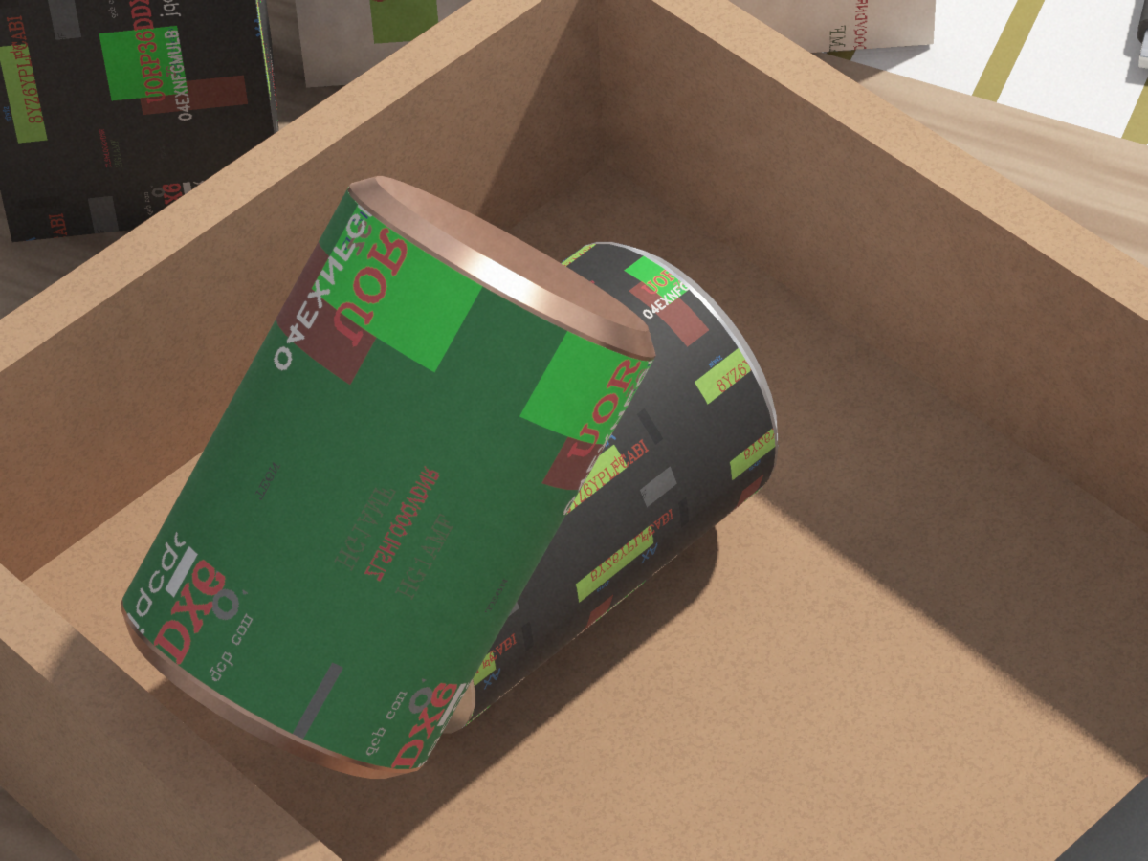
[request] The spot at pixel (279, 653) to the can near (385, 481), how far? Roughly is fine.
[reply] around 42 mm
[request] Depth to the can near (385, 481), please. Roughly is fine.
[reply] around 708 mm
[request] does the camera sit more than 420 mm from the spot at pixel (476, 634)
[reply] yep
[request] does the camera sit more than 400 mm from the spot at pixel (539, 673)
[reply] yep
[request] How far is the spot at pixel (989, 678) from where the picture was taken? Roughly is fine.
[reply] around 842 mm
[request] Which one is farther, camera-wise: the spot at pixel (554, 396) or the spot at pixel (16, 552)?
[reply] the spot at pixel (16, 552)
